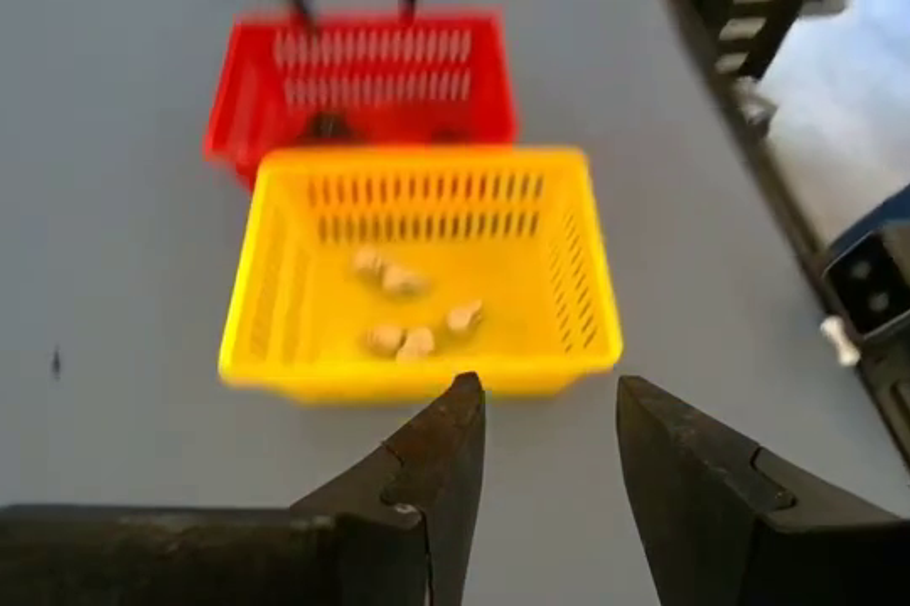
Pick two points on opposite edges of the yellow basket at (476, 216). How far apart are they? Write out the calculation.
True size ≈ 15.2 cm
Edge pixels: (236, 277), (606, 268)
Size in pixels = √((606 - 236)² + (277 - 268)²) = 370 px
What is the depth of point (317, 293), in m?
0.282
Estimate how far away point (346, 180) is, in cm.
26.5
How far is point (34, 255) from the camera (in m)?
0.291
